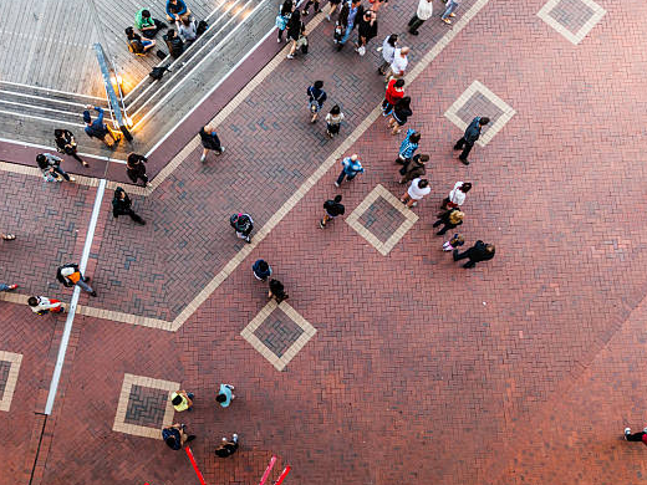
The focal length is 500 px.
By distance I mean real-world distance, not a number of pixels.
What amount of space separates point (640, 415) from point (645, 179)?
6.18 meters

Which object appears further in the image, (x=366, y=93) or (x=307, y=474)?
(x=366, y=93)

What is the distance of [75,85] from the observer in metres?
13.6

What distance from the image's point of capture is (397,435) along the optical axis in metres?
12.1

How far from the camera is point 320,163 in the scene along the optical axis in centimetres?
1344

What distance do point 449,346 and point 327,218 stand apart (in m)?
4.45

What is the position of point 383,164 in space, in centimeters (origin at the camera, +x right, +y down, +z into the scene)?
(162, -210, 1354)

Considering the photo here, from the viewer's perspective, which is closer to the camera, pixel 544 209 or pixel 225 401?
pixel 225 401

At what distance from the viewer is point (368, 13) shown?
12757 millimetres

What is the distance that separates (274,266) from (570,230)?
7.87 m

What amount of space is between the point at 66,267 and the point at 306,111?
7.27 m

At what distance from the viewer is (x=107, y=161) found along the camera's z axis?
13133 mm

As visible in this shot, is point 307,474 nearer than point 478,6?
Yes

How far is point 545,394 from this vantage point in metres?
12.5

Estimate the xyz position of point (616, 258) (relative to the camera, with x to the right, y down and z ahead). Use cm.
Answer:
(766, 41, 1332)

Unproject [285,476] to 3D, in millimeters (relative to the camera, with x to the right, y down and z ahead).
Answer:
(-897, 5519, 11653)

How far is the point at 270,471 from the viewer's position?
459 inches

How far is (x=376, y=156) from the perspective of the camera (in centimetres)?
1359

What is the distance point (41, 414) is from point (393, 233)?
31.9ft

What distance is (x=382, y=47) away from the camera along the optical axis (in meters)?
14.1

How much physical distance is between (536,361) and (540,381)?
0.48 m
